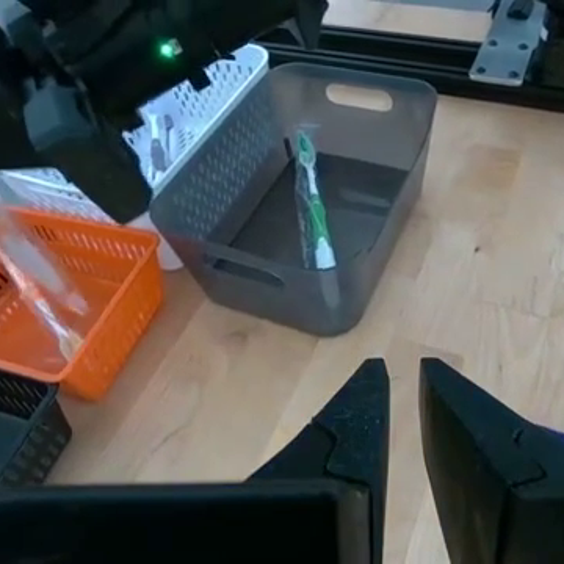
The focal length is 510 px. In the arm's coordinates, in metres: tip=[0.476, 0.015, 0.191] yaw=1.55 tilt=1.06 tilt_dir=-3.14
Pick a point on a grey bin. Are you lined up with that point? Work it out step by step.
Grey bin: pixel (370, 191)
Spot straight below the gripper: below the picture
Error right in the picture: about -0.003 m
Error up in the picture: about 0.276 m
Picture right, in the arm's axes = (cos(yaw), sin(yaw)) = (cos(1.55), sin(1.55)) = (0.021, 1.000)
Picture up, in the arm's axes = (-sin(yaw), cos(yaw)) = (-1.000, 0.021)
Move = error right * picture right + error up * picture up = -0.003 * (0.021, 1.000) + 0.276 * (-1.000, 0.021) = (-0.276, 0.003) m
Target = tip + move = (0.476, 0.015) + (-0.276, 0.003) = (0.200, 0.018) m
Distance to move = sqrt((-0.276)^2 + 0.003^2) = 0.276 m
Lined up (within 0.02 m)? 0.276 >= 0.02, so no
